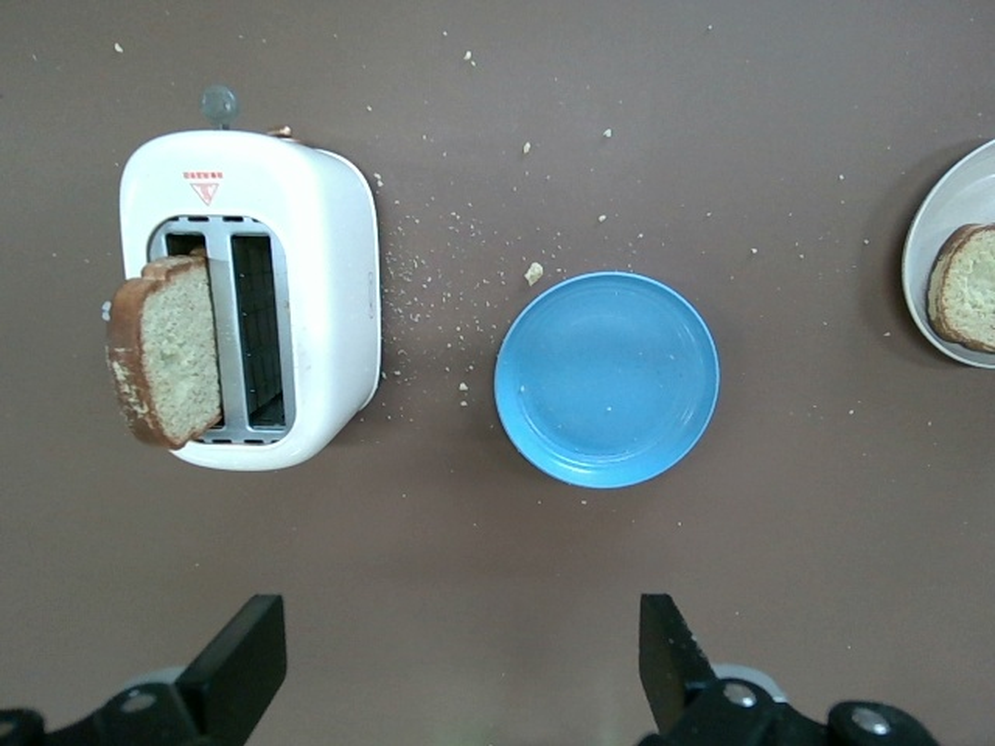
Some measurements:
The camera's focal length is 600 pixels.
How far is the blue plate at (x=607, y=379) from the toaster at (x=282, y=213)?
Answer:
0.310 m
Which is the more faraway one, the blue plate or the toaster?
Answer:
the blue plate
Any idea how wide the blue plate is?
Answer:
0.195 m
